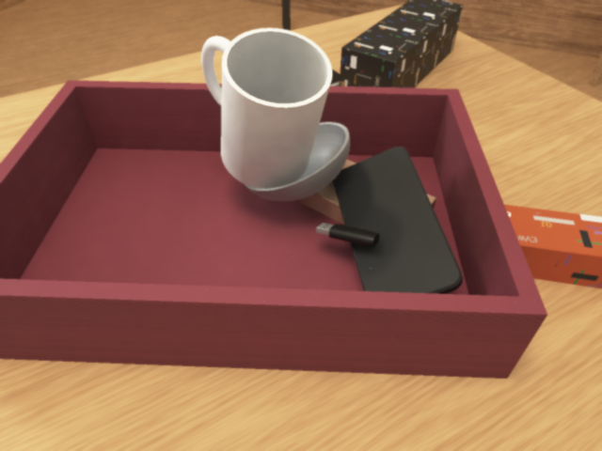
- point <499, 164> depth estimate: 49 centimeters
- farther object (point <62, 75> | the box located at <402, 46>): point <62, 75>
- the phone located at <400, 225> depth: 37 centimeters
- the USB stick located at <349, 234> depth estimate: 37 centimeters
